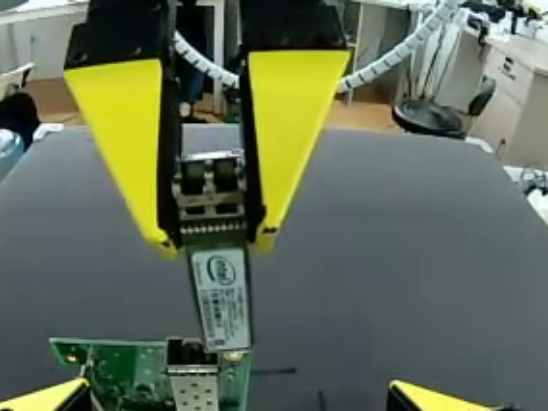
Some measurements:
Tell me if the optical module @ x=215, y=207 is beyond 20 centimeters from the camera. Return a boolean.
False
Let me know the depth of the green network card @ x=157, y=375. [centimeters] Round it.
Roughly 12 centimeters from the viewpoint.
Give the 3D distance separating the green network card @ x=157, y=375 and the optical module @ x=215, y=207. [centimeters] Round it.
My estimate is 7 centimeters.
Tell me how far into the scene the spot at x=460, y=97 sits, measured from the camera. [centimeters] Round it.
It's roughly 214 centimeters from the lens.
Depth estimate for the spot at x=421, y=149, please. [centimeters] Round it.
Close to 56 centimeters.
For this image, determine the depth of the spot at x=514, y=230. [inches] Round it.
About 17 inches from the camera.
